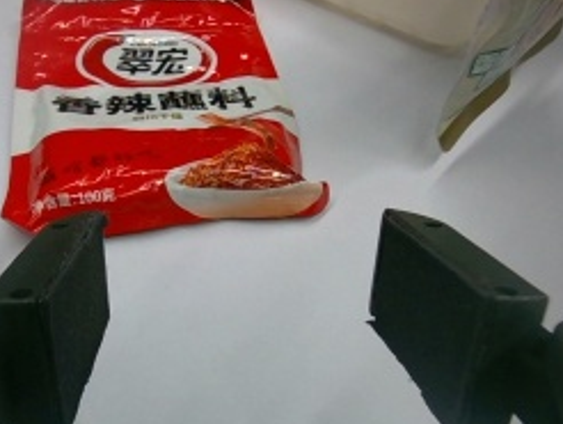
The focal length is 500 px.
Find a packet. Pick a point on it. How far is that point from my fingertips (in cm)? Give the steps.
Where the fingertips would meet: pixel (232, 249), depth ≈ 10.8 cm
Packet: pixel (154, 127), depth ≈ 25.2 cm
Ahead = object depth - fingertip depth = 25.2 - 10.8 = 14.4 cm
Right of the fingertips ≈ -3.3 cm
Down from the fingertips ≈ -6.8 cm
Distance = sqrt(ahead^2 + right^2 + down^2) = sqrt(14.4^2 + (-3.3)^2 + (-6.8)^2) = 16.3 cm
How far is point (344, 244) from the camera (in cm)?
22.9
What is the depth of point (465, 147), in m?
0.274
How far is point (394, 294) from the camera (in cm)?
10.2
